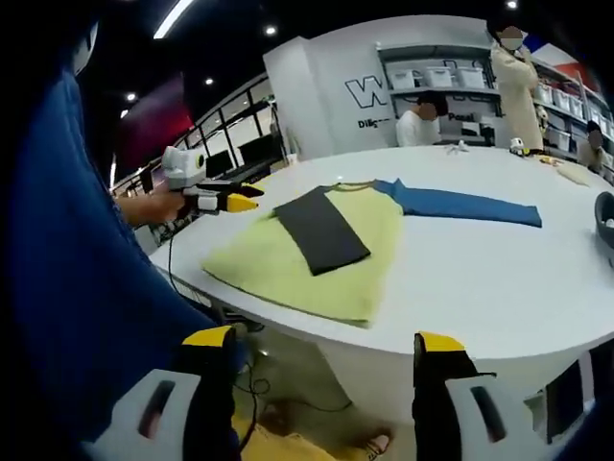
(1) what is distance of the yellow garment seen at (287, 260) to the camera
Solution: I'd say 33.2cm.
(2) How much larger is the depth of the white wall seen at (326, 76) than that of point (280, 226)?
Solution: It's 173.7cm farther away.
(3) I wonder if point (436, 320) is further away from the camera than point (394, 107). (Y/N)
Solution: N.
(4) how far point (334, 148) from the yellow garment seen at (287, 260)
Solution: Roughly 276.2cm in a straight line.
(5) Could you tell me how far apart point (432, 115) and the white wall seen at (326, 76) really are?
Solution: It comes to 192.2cm.
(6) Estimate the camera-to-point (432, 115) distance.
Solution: It's 111.8cm away.
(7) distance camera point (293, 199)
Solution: I'd say 62.6cm.
